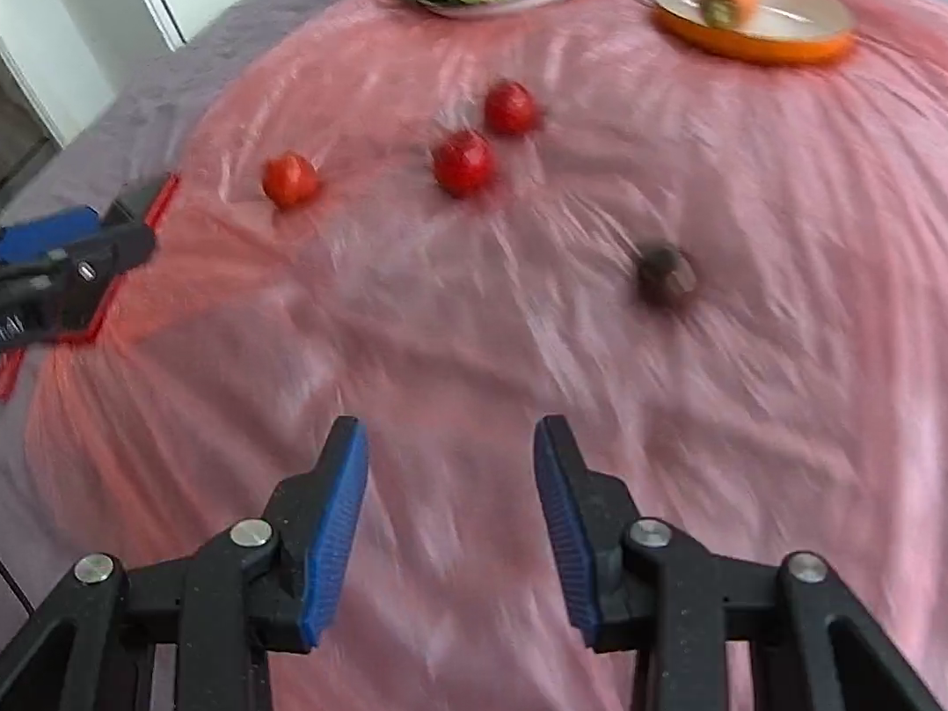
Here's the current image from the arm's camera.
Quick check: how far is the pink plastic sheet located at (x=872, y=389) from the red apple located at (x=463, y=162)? 0.220 metres
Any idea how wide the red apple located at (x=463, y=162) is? 0.032 metres
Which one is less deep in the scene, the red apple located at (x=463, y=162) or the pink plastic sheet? The pink plastic sheet
